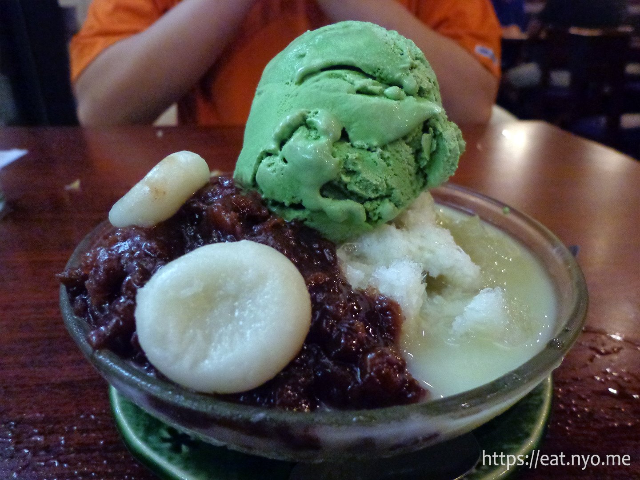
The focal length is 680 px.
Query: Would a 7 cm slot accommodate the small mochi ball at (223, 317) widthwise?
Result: Yes
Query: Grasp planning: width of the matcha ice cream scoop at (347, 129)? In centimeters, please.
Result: Roughly 5.8 cm
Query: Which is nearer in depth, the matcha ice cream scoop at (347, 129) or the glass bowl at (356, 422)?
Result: The glass bowl
